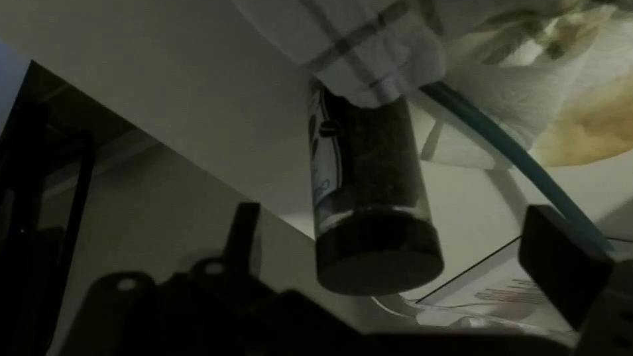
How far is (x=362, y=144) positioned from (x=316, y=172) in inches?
0.80

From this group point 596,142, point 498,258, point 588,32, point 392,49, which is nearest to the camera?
point 392,49

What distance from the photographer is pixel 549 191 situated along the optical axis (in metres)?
0.254

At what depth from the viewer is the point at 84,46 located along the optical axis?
0.628 feet

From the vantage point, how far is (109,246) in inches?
46.80

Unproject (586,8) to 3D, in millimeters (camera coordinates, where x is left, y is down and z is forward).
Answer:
(-87, -55, 160)

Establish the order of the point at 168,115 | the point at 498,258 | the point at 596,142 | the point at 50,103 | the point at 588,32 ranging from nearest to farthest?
the point at 588,32 → the point at 168,115 → the point at 596,142 → the point at 498,258 → the point at 50,103

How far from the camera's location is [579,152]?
26.6cm

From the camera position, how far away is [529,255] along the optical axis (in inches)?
6.21

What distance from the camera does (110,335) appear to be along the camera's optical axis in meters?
0.090

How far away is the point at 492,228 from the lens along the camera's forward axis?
0.348 m

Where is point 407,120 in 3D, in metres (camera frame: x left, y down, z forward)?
(-0.036, -0.023, 0.193)

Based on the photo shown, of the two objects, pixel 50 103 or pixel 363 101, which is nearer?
pixel 363 101

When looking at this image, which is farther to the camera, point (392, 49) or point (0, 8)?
point (0, 8)

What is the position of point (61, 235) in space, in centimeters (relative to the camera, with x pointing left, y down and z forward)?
(68.4, 15.5, 127.9)

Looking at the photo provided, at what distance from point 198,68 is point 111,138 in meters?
1.275

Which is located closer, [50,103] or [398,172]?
[398,172]

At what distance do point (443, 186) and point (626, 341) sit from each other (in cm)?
21.3

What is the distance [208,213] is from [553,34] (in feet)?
3.039

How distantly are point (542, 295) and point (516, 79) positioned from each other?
0.295 meters

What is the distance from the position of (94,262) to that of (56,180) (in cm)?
31.8

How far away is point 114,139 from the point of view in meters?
1.352

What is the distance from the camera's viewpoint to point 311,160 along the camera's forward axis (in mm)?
190
